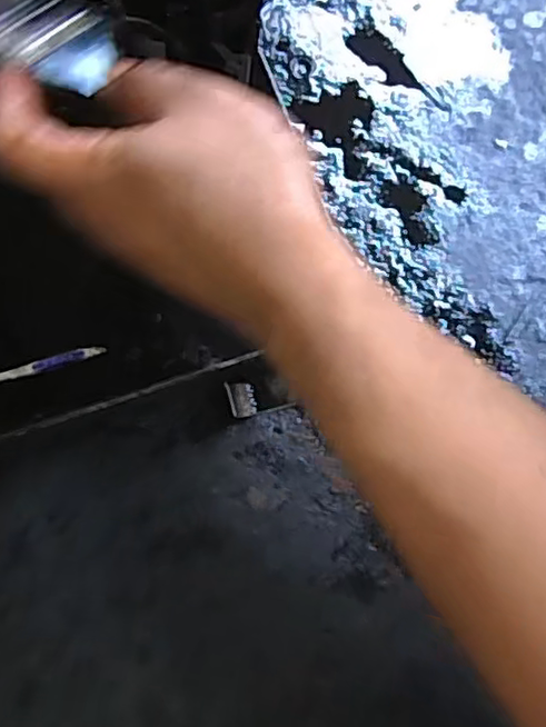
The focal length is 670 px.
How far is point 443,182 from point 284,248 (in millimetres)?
384

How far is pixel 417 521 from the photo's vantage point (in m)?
0.214

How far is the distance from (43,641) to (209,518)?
0.142 m

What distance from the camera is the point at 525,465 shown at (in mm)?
210

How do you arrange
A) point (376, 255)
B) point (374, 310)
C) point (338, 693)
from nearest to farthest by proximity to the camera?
point (374, 310) → point (338, 693) → point (376, 255)

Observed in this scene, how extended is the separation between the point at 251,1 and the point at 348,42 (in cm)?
25.5

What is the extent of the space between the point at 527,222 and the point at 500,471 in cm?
40.2

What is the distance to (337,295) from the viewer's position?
0.697 ft

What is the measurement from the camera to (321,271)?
0.214 metres

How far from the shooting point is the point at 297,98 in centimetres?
56.2

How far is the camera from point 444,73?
579 millimetres

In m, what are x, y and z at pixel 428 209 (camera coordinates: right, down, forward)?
(0.120, -0.123, 0.551)

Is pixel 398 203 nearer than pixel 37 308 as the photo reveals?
No

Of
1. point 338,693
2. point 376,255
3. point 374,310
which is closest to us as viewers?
point 374,310

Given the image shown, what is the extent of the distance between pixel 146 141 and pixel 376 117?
15.21 inches

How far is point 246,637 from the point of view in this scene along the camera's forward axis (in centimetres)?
45.8

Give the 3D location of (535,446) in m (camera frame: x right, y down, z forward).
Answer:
(0.078, 0.025, 0.216)

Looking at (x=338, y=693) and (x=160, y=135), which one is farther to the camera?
(x=338, y=693)

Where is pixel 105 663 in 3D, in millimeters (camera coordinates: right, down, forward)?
(-116, 204, 449)

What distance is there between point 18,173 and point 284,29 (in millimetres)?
408

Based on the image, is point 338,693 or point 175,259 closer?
point 175,259

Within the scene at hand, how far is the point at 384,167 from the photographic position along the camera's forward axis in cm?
55.4

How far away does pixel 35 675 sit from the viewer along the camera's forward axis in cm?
44.4
